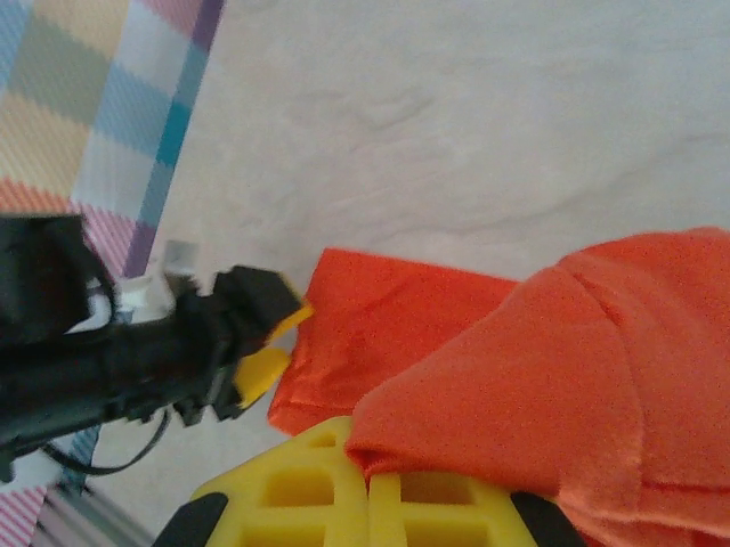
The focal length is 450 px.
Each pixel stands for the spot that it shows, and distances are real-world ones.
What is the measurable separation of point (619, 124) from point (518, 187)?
7.8cm

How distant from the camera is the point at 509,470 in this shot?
2.66 inches

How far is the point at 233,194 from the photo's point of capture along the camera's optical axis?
0.488m

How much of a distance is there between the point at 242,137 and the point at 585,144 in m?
0.350

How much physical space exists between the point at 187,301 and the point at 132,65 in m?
0.420

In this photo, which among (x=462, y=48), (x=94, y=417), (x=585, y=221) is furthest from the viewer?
(x=462, y=48)

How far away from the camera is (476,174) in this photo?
35.4 centimetres

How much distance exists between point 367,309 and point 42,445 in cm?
22.7

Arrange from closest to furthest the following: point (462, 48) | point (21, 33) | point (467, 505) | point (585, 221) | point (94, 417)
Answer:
point (467, 505)
point (94, 417)
point (585, 221)
point (462, 48)
point (21, 33)

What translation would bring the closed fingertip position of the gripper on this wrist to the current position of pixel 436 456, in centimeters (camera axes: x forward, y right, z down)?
(-2.2, 1.1, -0.6)

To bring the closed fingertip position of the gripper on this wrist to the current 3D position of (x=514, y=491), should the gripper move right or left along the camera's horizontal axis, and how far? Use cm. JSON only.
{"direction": "right", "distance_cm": 2.1}

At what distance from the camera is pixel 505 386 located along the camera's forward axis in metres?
0.076

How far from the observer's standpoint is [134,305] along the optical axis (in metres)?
0.343

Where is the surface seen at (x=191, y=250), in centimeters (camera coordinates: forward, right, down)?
(35.3, -13.3, -2.0)

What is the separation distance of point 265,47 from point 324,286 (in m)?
0.307

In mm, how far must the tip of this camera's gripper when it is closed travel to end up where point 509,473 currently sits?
34

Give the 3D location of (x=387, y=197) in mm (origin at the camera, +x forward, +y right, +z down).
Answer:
(391, 24, -67)

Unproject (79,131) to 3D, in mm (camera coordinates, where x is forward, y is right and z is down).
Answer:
(514, -324, -166)

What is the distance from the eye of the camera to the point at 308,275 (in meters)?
0.417

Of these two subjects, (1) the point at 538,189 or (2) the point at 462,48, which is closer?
(1) the point at 538,189

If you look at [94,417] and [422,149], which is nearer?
[94,417]

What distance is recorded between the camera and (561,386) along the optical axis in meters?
0.077

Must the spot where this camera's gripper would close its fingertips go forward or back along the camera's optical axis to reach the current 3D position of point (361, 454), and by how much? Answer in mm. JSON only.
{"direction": "back", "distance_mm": 20}

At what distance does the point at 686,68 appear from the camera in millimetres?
295

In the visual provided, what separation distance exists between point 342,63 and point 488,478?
452 mm

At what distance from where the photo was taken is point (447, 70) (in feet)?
1.264
